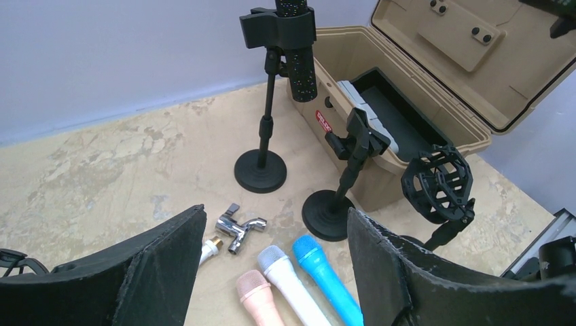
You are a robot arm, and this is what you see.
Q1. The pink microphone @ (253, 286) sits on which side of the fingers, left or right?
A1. Left.

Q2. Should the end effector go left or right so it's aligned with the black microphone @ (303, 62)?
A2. Right.

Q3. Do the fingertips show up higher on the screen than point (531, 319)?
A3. Yes.

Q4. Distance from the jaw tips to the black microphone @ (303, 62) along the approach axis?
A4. Roughly 0.29 metres.

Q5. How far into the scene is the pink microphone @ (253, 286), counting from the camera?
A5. Roughly 0.42 metres.

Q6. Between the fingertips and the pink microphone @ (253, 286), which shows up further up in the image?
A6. The fingertips.

